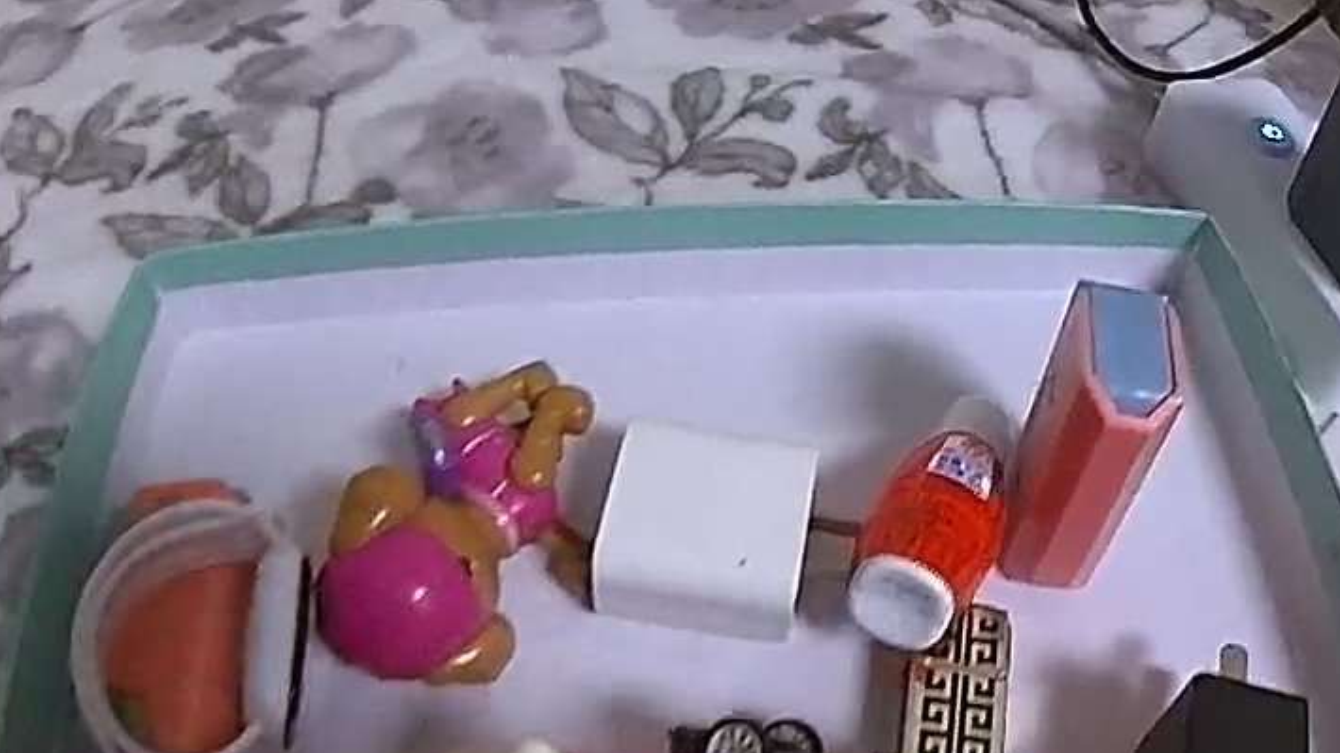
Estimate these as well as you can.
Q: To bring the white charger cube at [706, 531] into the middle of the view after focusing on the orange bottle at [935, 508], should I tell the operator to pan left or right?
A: left
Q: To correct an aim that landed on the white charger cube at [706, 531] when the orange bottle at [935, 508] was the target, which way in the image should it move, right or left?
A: right
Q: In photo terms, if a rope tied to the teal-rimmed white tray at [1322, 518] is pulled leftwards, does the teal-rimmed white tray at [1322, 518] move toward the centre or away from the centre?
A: toward the centre
